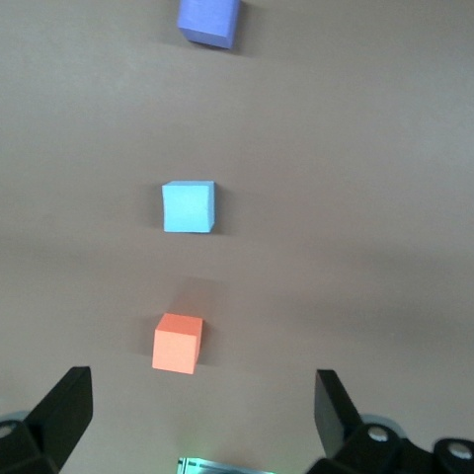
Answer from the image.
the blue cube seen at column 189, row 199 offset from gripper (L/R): left by 4.1 cm
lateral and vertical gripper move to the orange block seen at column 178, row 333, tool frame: left by 6.3 cm; down by 11.9 cm
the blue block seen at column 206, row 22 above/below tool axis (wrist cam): up by 27.7 cm
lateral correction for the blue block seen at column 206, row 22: left by 1.6 cm
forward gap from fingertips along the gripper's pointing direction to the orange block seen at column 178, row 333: 37.1 cm
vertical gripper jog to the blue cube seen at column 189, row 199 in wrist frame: up by 7.1 cm
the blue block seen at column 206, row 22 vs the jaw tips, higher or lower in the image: higher
